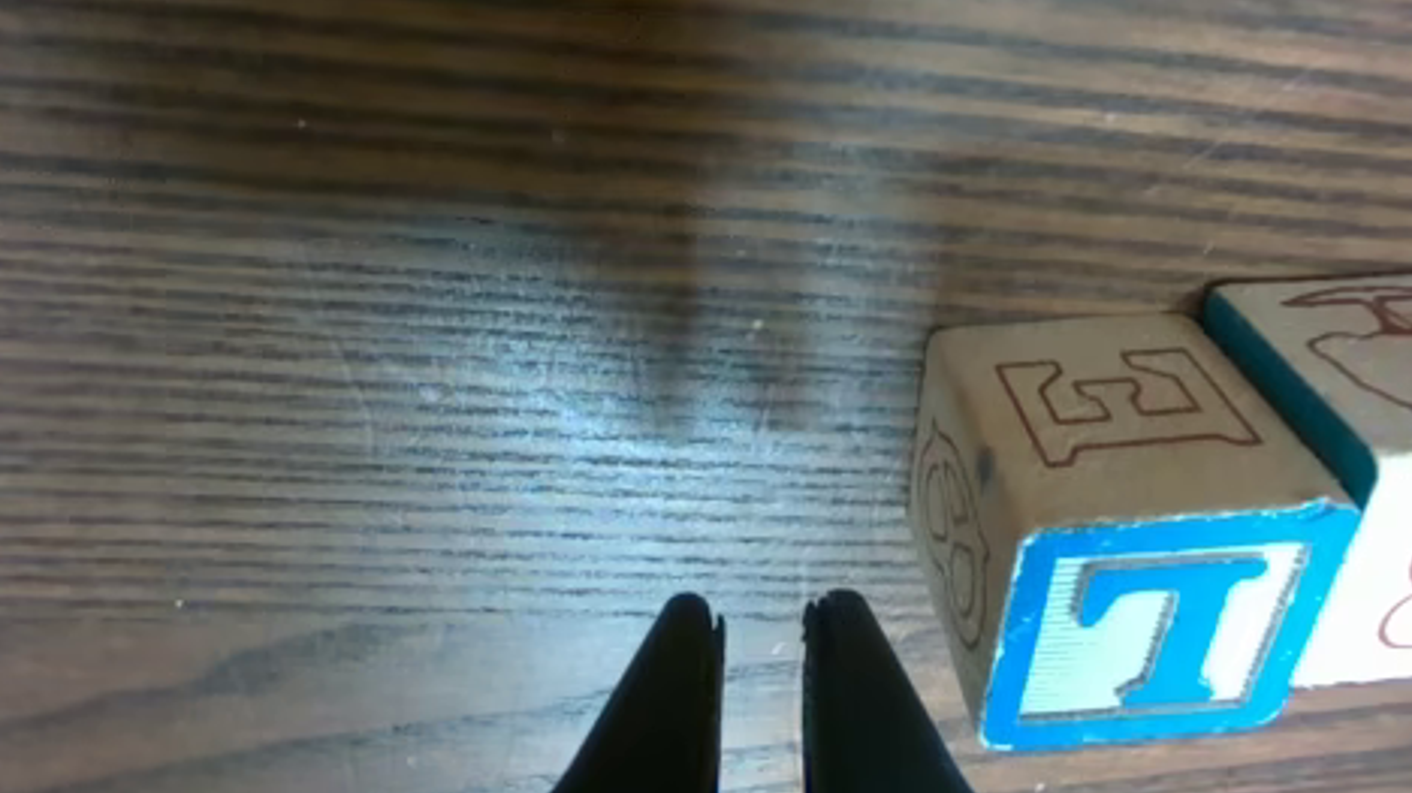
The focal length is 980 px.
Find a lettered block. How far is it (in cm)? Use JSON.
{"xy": [1129, 511], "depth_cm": 8.0}
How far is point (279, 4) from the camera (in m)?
0.081
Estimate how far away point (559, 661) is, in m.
0.126
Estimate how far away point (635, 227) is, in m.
0.095
